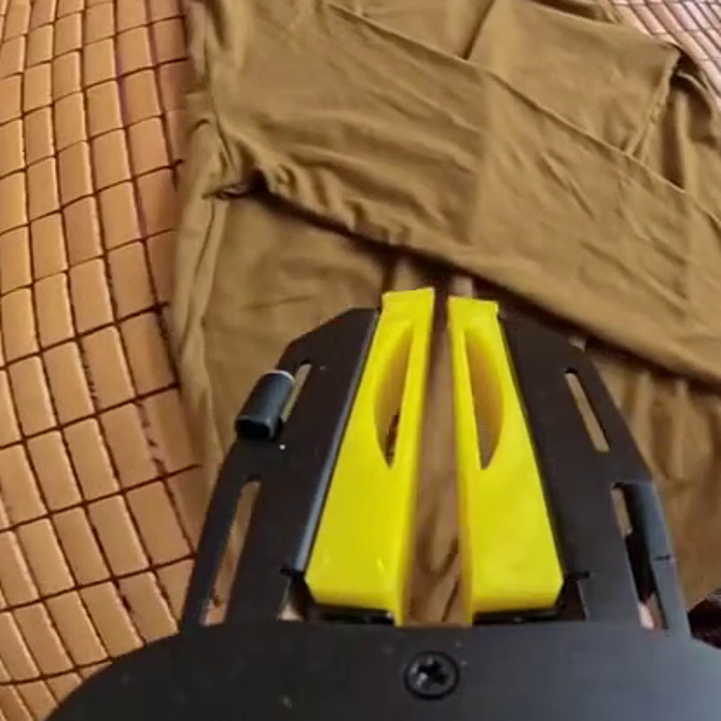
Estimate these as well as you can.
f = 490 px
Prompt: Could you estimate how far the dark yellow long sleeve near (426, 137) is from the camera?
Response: The camera is 11.0 in from the dark yellow long sleeve near (426, 137).

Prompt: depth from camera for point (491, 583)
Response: The depth is 2.5 in.

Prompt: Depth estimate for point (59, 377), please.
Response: 10.0 in.

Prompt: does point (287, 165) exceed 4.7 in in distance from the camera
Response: Yep.

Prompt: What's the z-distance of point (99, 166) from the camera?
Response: 10.8 in or so.

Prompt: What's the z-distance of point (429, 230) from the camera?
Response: 10.3 in.

